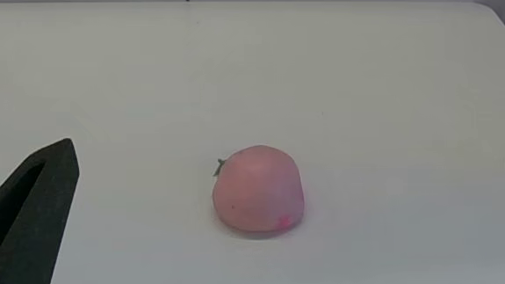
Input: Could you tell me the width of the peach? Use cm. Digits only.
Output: 6
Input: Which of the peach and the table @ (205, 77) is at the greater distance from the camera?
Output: table
